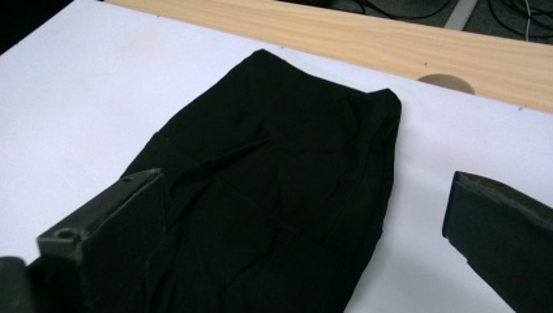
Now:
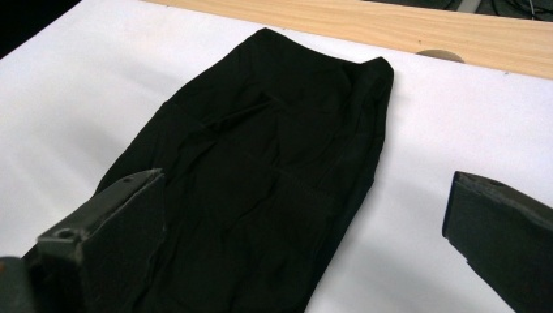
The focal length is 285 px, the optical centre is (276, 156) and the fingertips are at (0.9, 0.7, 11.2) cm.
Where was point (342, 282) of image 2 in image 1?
out of view
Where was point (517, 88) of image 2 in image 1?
[533, 125]
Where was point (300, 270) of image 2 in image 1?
out of view
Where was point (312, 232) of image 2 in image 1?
[318, 294]
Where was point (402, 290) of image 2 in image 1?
out of view
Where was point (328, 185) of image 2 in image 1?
[334, 241]
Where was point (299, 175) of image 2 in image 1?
[303, 227]
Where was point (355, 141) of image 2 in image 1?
[363, 187]
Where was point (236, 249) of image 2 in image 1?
[235, 309]
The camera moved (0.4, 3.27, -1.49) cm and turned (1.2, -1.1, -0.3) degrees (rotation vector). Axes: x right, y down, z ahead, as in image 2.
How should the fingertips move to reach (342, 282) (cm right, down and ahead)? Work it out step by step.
Same point in image 1: out of view, so can't triangulate
Estimated depth ≈ 15.4 cm
Right of the camera = (x - centre x) × depth / focal length = (342 - 276) × 15.4 / 285 = 3.6 cm
Down from the camera = (y - centre y) × depth / focal length = (282 - 156) × 15.4 / 285 = 6.8 cm
From the fingertips = (right, down, depth) - fingertips = (3.6, 6.8, 15.4) - (0.9, 0.7, 11.2) = (2.7, 6.1, 4.2) cm
Between the fingers? no
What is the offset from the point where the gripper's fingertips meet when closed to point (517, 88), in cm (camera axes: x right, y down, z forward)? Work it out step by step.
Same point in image 1: (533, 125)
Lens distortion: small
Without the rotation = (533, 125) rotated by (-1.2, 1.1, 0.3) degrees = (543, 132)
Shift in y = 132 - 88 = 44 px
Pixels from centre = 132 - 156 = -24 px
Depth = (focal length × move down - pixels from centre × move ahead) / shift = (285 × 3.27 - (-24) × (-1.49)) / 44 = (931.95 - 35.76) / 44 = 896.19 / 44 = 20.4 cm
Right of the camera ≈ 17.5 cm
Down from the camera ≈ -5.0 cm
From the fingertips = (right, down, depth) - fingertips = (17.5, -5.0, 20.4) - (0.9, 0.7, 11.2) = (16.6, -5.7, 9.2) cm
Between the fingers? no
